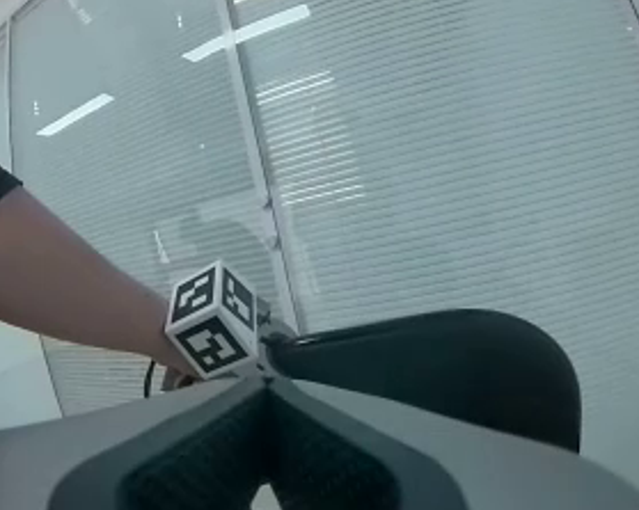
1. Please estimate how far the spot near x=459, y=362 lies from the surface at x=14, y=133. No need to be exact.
1647 mm
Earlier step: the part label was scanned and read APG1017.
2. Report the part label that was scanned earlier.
APG1017
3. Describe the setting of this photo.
It is an indoor space with glass panes covered by pale horizontal blinds, and ceiling lights reflected in the glass.
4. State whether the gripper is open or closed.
Mostly closed, with fingertips together
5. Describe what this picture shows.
Beyond the gripper's dark fingers, a person's arm reaches in beside a white cube with black square markers and a rounded black panel, in front of large glass panes with closed blinds.
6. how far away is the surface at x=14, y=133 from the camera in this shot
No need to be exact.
1035 mm
